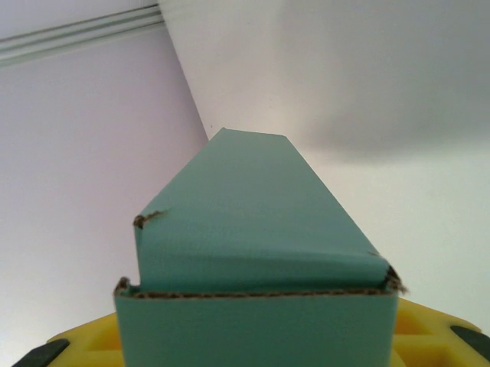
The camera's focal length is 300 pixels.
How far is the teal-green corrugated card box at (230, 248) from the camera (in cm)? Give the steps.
True span ≈ 4.1 cm
Endpoints: (137, 248), (374, 248)
Span in pixels = 374 - 137 = 237 px
Depth = focal length · true span / span in pixels = 300 · 4.1 / 237 = 5.2 cm
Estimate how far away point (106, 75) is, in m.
0.61
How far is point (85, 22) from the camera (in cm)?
57.3
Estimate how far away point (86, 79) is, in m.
0.60
